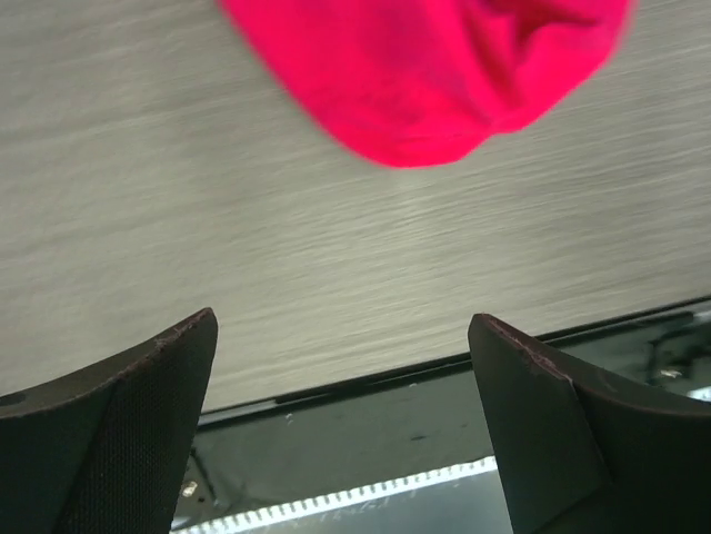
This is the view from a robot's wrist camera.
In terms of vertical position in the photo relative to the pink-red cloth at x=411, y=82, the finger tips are further down.
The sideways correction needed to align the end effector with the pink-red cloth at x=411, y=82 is 3.5 centimeters right.
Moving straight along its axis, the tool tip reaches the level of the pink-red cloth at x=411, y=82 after 15.0 centimeters.
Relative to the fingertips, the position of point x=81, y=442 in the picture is lower.
